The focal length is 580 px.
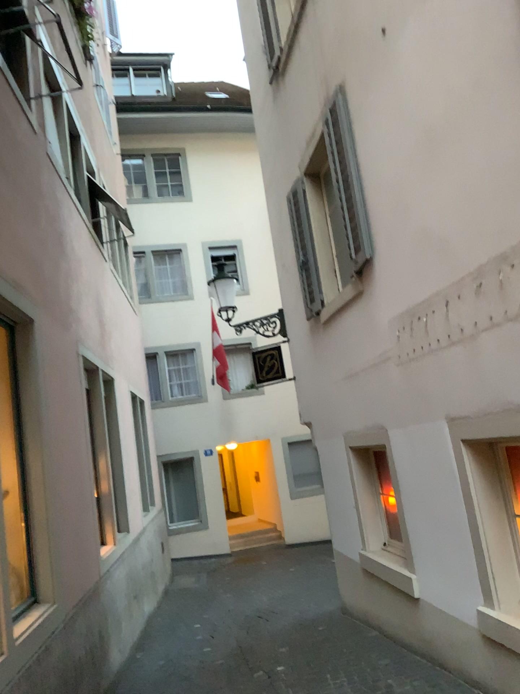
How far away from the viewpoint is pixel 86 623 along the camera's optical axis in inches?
178

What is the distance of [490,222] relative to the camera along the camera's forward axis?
303cm

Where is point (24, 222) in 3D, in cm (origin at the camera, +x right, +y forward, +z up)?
(-181, 447, 91)

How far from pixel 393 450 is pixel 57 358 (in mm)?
2899

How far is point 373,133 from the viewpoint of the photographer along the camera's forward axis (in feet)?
14.5

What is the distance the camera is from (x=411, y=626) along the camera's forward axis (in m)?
4.72

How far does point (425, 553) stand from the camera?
438 cm

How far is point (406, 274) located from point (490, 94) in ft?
4.71

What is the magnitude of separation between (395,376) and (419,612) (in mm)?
1866

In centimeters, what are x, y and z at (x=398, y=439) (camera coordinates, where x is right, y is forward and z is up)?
(111, 462, -80)

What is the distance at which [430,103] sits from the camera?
138 inches

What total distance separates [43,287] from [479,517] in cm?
367

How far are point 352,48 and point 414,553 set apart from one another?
409 centimetres

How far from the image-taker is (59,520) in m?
4.31

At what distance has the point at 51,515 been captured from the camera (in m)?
4.18

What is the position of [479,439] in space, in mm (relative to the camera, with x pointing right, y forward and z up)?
(1335, 3500, -602)

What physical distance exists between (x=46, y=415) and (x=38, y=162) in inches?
85.3

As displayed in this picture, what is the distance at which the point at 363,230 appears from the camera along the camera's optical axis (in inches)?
189
